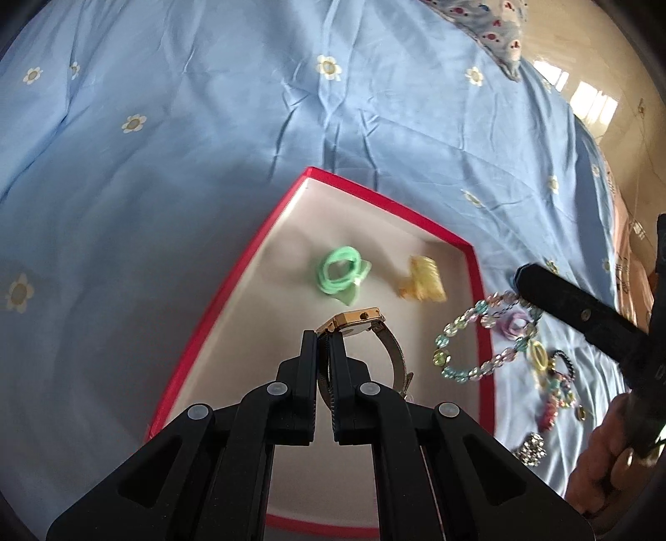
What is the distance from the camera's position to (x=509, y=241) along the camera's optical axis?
332mm

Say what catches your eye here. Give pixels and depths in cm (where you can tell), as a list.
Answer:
- yellow clip (423, 279): 20.7 cm
- gold watch (354, 325): 12.7 cm
- bead bracelet (478, 333)
- green hair tie (339, 273)
- box (277, 277): 19.4 cm
- blue sheet (207, 124): 31.3 cm

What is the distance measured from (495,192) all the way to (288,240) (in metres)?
0.43

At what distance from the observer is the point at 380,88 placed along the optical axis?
34.9 cm

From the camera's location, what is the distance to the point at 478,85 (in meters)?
0.35

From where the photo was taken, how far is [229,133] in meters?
0.32

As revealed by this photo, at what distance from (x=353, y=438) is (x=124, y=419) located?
14.5cm

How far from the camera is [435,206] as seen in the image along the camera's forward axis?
12.32 inches

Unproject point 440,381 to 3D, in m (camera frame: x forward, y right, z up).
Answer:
(0.177, 0.095, -0.085)

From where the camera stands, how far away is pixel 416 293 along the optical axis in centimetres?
21.3

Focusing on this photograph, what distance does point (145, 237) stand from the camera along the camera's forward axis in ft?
0.63

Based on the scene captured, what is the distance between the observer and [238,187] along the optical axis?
10.36 inches

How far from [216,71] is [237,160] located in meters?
0.18

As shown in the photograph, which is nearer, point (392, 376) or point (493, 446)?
point (493, 446)

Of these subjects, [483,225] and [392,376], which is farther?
[483,225]

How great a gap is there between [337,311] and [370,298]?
0.03 meters

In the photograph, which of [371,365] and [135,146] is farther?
[135,146]

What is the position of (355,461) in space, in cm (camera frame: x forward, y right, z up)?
(12.8, 2.1, -11.6)
